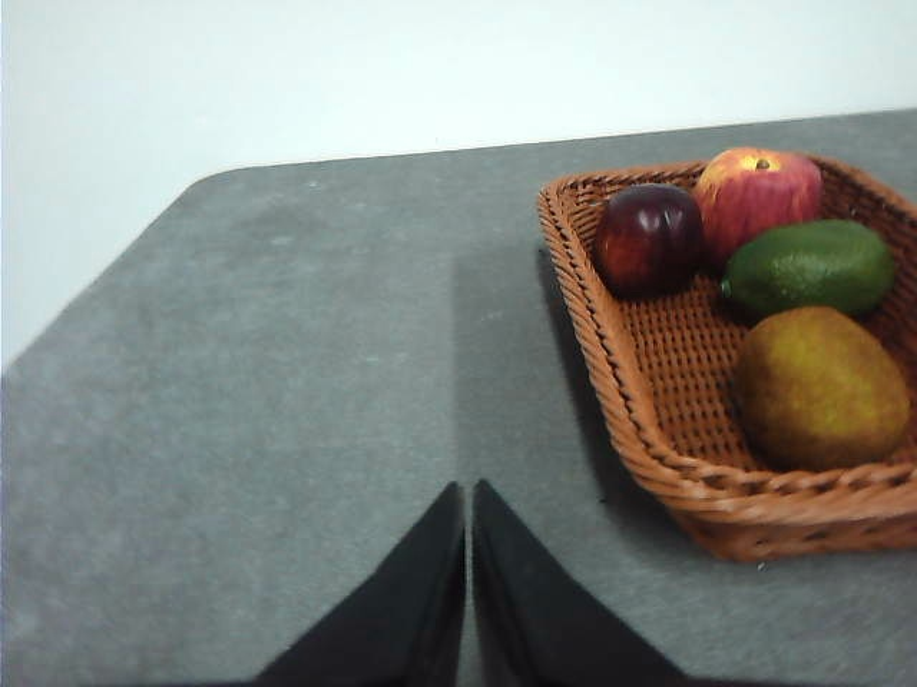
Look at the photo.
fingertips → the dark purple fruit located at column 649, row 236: 26.9 centimeters.
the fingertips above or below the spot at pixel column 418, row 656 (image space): Above.
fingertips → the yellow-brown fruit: 18.0 centimeters.
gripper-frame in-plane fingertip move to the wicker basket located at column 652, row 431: 6.0 centimeters right, 3.2 centimeters down.
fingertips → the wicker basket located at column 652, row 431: 11.1 centimeters.
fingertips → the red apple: 30.2 centimeters.
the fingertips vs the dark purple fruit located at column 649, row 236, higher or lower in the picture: Lower.
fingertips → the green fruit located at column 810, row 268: 26.5 centimeters.
